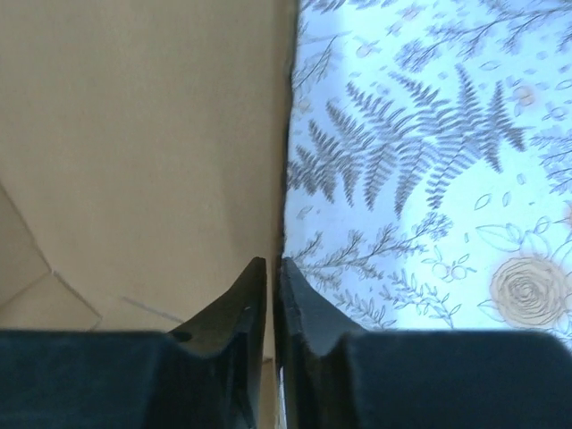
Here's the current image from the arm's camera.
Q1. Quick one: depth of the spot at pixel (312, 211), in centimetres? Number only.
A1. 26.0

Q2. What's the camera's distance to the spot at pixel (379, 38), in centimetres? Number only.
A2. 27.6

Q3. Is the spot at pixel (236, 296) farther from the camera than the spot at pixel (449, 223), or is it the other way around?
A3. spot at pixel (449, 223)

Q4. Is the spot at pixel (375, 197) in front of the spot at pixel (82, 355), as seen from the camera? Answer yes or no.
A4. No.

